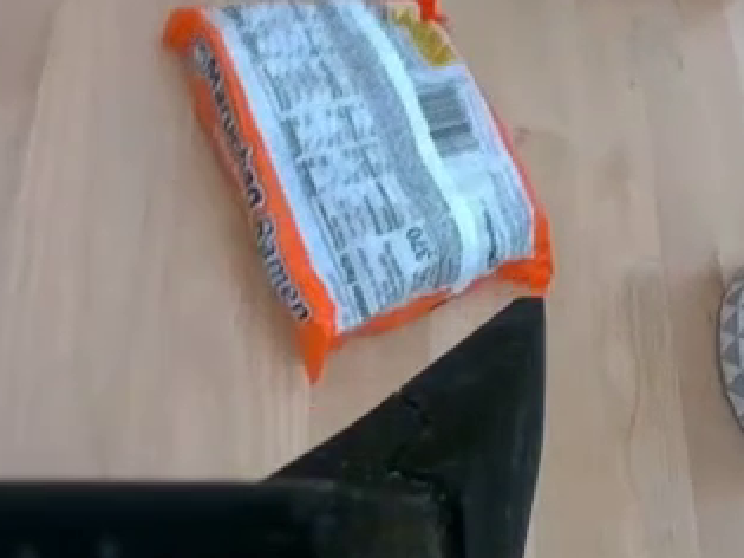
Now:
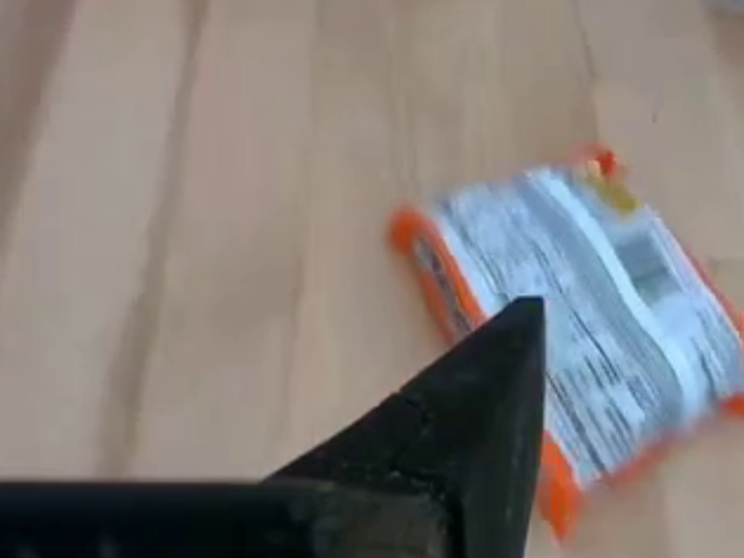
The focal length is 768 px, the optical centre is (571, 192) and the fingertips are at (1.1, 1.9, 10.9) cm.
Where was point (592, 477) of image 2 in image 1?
[353, 320]
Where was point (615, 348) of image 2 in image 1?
[400, 195]
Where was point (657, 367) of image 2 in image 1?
[441, 221]
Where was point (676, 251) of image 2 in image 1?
[483, 112]
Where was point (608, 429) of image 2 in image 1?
[379, 274]
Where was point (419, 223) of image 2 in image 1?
[202, 29]
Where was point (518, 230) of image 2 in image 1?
[315, 58]
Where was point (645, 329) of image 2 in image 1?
[436, 182]
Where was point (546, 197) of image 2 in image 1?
[354, 30]
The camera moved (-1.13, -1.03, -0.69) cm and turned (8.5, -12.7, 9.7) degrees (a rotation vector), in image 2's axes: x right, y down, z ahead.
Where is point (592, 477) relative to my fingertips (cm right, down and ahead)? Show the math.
In image 1: (353, 320)
Lens distortion: small
Corrected for the turn = (353, 320) rotated by (-8.5, 12.7, -9.7) degrees = (558, 456)
Disparity in x = 558 - 592 = -34 px
Pixels from centre = 558 - 571 = -13 px
Depth = (focal length * move right - pixels from centre * move ahead) / disparity = (768 * (-1.13) - (-13) * (-0.69)) / (-34) = (-867.84 - 8.97) / (-34) = -876.81 / (-34) = 25.8 cm
Right of the camera = (x - centre x) * depth / focal length = (592 - 571) * 25.8 / 768 = 0.7 cm
Down from the camera = (y - centre y) * depth / focal length = (477 - 192) * 25.8 / 768 = 9.6 cm
From the fingertips = (right, down, depth) - fingertips = (0.7, 9.6, 25.8) - (1.1, 1.9, 10.9) = (-0.4, 7.7, 14.9) cm
Would the fingertips close on that exact spot? no
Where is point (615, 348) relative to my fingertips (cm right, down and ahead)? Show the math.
In image 1: (400, 195)
Lens distortion: small
Corrected for the turn = (400, 195) rotated by (-8.5, 12.7, -9.7) degrees = (584, 323)
Disparity in x = 584 - 615 = -31 px
Pixels from centre = 584 - 571 = 13 px
Depth = (focal length * move right - pixels from centre * move ahead) / disparity = (768 * (-1.13) - 13 * (-0.69)) / (-31) = (-867.84 - (-8.97)) / (-31) = -858.87 / (-31) = 27.7 cm
Right of the camera = (x - centre x) * depth / focal length = (615 - 571) * 27.7 / 768 = 1.6 cm
Down from the camera = (y - centre y) * depth / focal length = (348 - 192) * 27.7 / 768 = 5.6 cm
From the fingertips = (right, down, depth) - fingertips = (1.6, 5.6, 27.7) - (1.1, 1.9, 10.9) = (0.5, 3.7, 16.8) cm
Would the fingertips close on that exact spot? no
